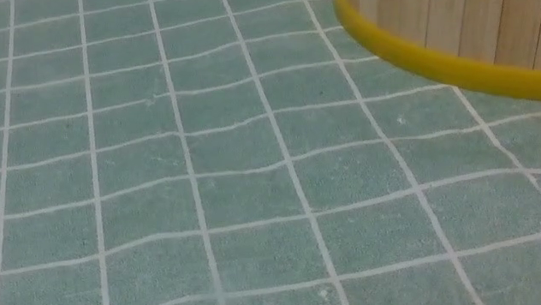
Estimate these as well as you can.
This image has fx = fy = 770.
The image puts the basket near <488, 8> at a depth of 386 mm.
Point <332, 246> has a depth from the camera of 328 mm.
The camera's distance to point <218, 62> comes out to 450 mm.
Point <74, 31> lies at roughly 491 mm from the camera.
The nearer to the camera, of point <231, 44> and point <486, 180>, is point <486, 180>.
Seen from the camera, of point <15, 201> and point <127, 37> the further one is point <127, 37>.
